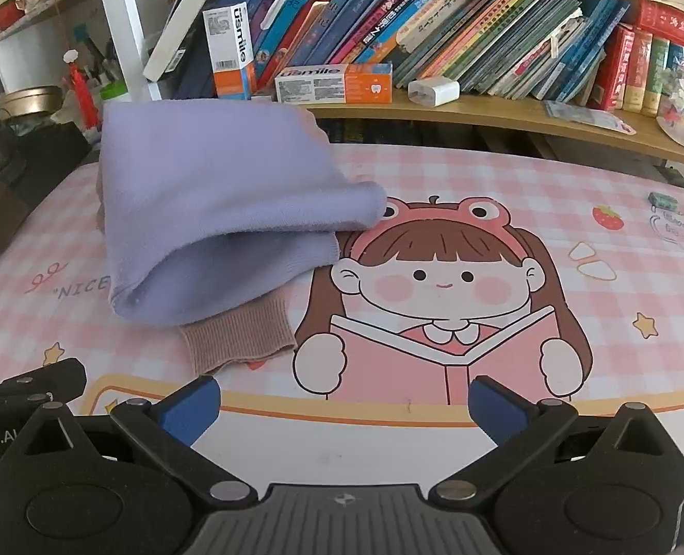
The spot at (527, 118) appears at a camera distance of 16 inches.
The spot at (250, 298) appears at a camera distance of 11 inches.
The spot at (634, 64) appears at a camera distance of 15 inches.
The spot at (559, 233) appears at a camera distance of 12 inches.
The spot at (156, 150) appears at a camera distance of 10 inches.
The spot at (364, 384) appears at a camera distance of 9 inches.
